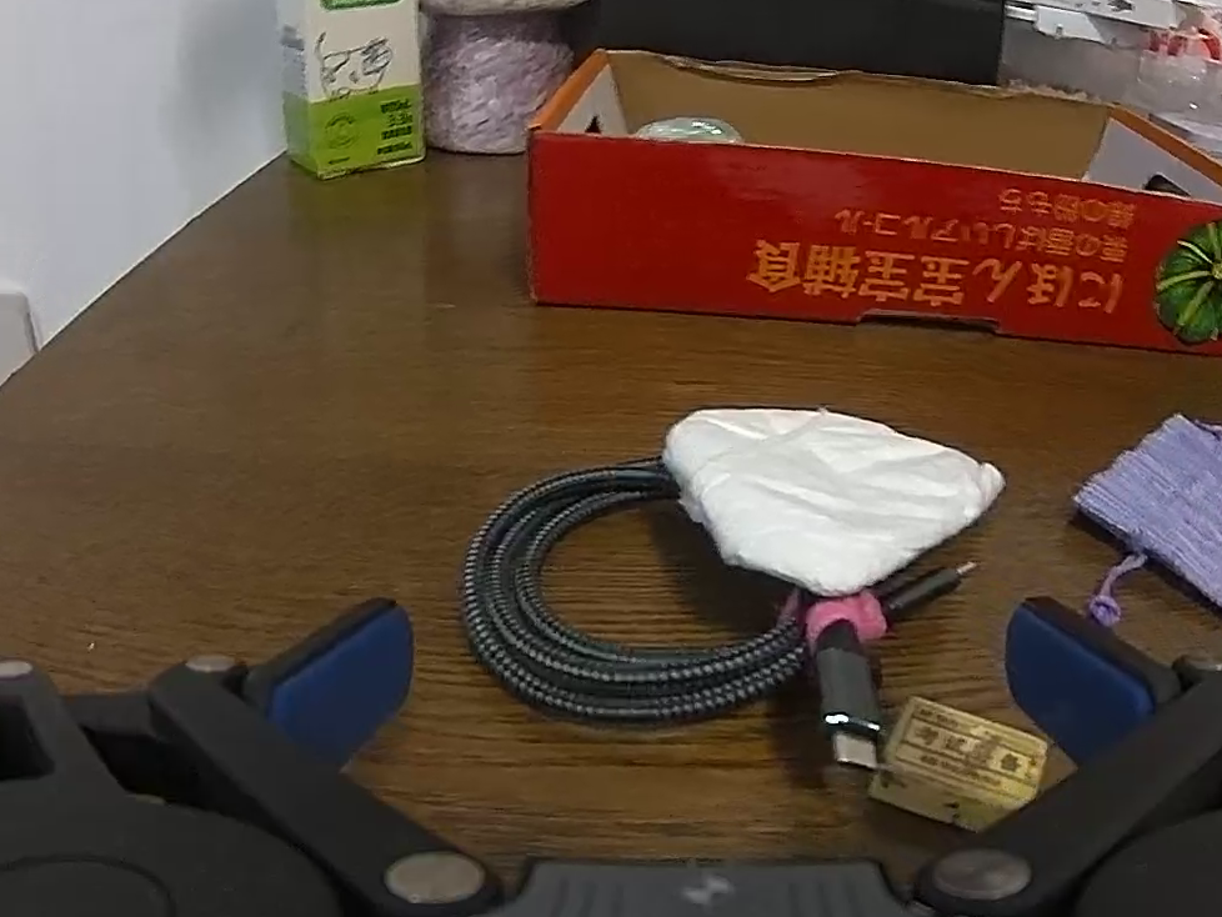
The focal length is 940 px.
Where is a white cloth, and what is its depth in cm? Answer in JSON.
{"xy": [810, 500], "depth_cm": 21.0}
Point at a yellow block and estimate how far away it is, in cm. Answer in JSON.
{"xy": [962, 770], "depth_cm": 16.5}
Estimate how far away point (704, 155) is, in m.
0.34
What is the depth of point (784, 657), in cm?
18.6
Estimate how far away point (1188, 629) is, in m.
0.22
